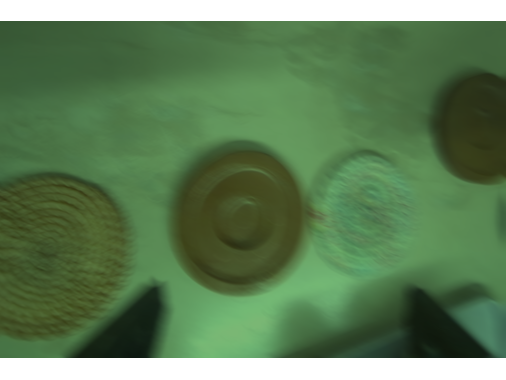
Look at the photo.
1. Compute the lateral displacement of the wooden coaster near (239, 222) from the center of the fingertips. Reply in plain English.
It comes to 38 mm left.
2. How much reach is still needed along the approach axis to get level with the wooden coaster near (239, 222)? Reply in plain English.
Estimated 109 mm.
